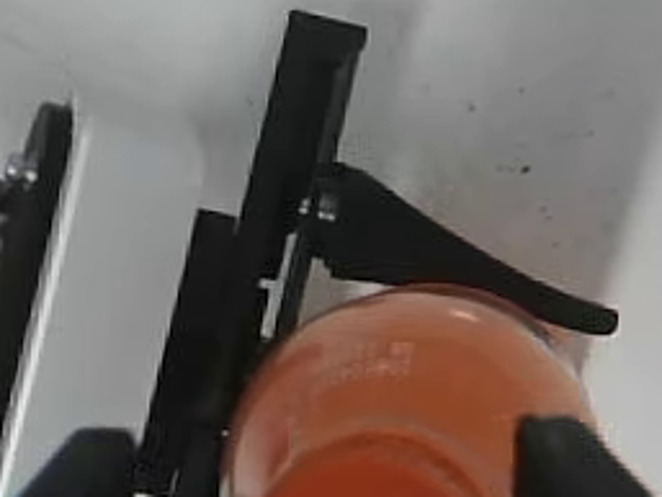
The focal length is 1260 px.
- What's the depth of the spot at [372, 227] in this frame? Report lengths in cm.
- The spot at [372, 227] sits about 26.7cm away.
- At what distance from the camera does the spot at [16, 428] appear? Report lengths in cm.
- That's 18.8cm.
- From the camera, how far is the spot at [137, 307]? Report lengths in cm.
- 19.3cm or so.
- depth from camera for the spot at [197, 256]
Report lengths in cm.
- Close to 25.9cm.
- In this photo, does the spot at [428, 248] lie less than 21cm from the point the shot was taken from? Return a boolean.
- false
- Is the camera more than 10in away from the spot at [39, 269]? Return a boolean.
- false
